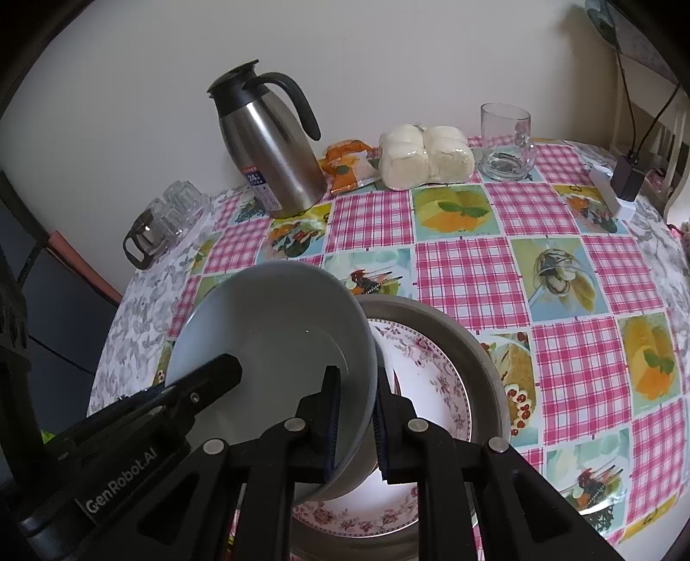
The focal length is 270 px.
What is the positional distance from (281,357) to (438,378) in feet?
0.407

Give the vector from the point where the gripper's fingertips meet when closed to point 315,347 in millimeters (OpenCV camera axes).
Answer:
(-19, -14, 7)

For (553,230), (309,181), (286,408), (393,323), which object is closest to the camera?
(286,408)

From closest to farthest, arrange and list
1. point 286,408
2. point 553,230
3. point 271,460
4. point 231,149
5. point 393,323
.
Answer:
point 271,460 < point 286,408 < point 393,323 < point 553,230 < point 231,149

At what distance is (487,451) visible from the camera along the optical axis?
0.203 feet

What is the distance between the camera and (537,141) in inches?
14.48

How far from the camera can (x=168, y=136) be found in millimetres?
459

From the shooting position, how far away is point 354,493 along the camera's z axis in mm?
174

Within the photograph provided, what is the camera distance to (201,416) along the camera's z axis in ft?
0.402

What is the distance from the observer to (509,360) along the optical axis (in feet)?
0.733

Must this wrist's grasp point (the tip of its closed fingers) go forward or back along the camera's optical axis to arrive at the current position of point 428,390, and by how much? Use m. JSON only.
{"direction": "forward", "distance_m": 0.071}

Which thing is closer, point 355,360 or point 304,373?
point 355,360

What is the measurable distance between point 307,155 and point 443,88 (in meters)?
0.313

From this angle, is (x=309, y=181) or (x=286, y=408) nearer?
(x=286, y=408)

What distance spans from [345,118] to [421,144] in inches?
8.58

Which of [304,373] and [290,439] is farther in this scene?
[304,373]

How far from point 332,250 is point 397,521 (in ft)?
1.068

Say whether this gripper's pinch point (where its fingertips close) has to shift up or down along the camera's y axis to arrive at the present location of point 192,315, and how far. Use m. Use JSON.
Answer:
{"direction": "up", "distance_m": 0.030}

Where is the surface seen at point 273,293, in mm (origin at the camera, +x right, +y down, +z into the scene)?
(-41, -6, 139)

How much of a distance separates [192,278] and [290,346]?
0.412 m

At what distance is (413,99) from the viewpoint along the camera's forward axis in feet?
1.325

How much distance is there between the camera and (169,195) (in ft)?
1.759

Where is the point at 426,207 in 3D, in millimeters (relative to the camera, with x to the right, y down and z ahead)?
(110, -139, 352)

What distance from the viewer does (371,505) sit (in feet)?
0.537

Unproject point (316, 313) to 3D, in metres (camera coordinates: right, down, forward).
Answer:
(-0.017, 0.004, 0.132)

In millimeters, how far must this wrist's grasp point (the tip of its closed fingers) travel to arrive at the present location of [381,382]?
31

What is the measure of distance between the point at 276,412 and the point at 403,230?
287 mm
